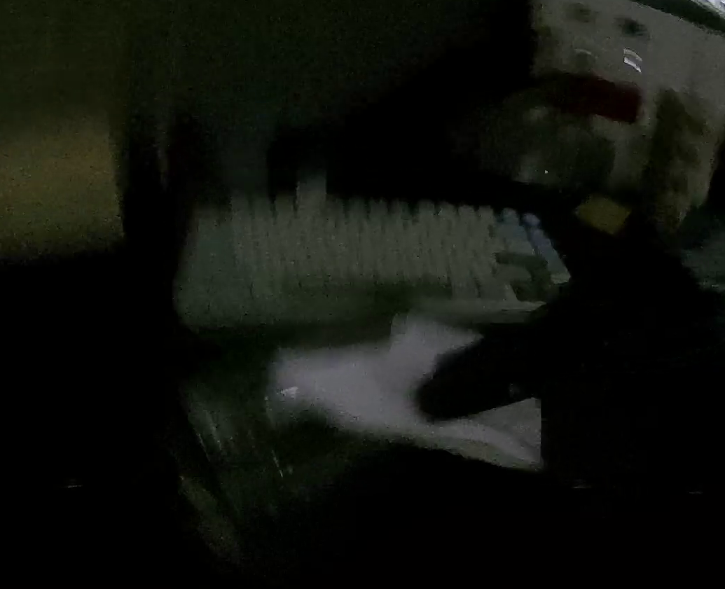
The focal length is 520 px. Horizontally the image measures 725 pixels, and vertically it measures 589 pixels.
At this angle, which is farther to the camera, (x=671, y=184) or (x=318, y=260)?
(x=671, y=184)

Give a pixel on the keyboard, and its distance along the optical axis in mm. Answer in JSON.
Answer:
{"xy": [348, 251], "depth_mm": 384}

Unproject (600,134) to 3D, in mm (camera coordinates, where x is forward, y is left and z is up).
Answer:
(581, -293, 197)

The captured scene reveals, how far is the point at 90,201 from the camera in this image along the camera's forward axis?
0.396 m

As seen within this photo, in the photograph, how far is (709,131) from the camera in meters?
0.481

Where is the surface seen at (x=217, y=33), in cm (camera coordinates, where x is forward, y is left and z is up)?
(47.8, 14.3, 26.7)

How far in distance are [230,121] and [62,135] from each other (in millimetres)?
190

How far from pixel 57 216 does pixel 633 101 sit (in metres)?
0.617

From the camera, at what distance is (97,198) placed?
39.8 cm

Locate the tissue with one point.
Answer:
(369, 377)

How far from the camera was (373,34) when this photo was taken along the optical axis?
1.675 ft

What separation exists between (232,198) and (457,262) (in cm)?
20.5

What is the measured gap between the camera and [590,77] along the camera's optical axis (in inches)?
21.16

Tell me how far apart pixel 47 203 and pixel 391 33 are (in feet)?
1.242

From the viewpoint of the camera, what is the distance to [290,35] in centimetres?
49.5

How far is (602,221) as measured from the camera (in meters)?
0.527

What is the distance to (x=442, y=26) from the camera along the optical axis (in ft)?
1.688
